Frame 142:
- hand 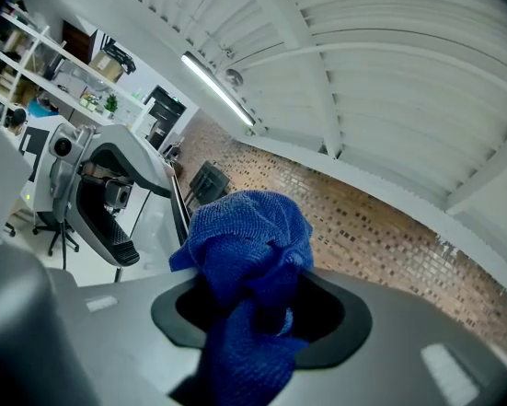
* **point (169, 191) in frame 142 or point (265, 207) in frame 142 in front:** Point (265, 207) in frame 142
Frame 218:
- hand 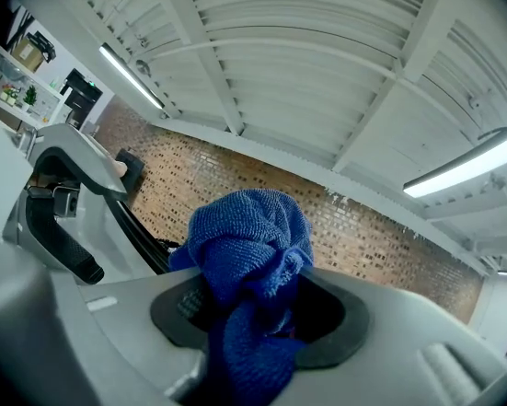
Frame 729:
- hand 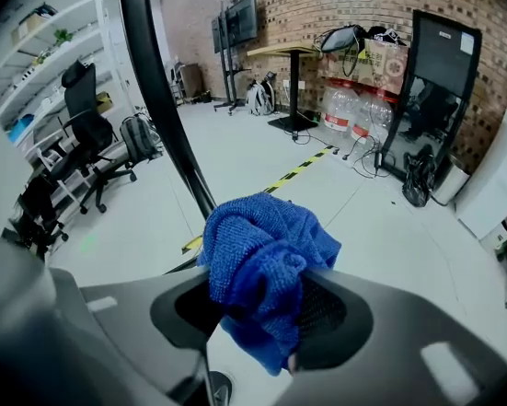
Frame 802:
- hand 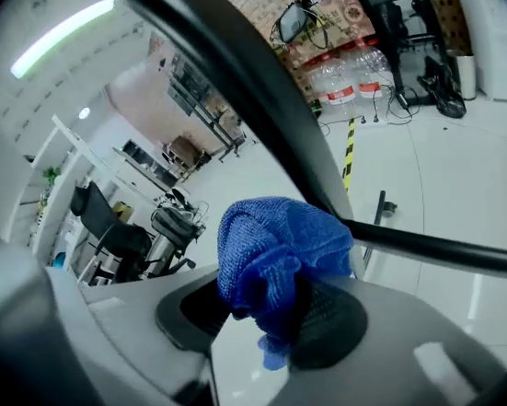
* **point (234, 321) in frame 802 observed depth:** 520 mm
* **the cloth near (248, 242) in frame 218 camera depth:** 76 mm
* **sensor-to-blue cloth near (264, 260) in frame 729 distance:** 75 mm
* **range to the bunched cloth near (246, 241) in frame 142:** 78 mm
